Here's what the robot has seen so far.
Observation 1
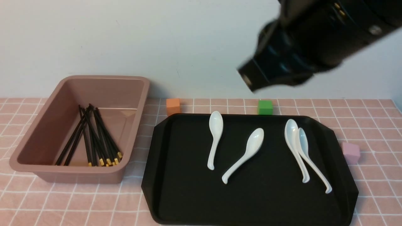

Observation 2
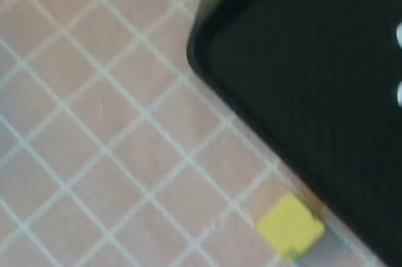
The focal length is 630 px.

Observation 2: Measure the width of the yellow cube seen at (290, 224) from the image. Close to 4 cm.
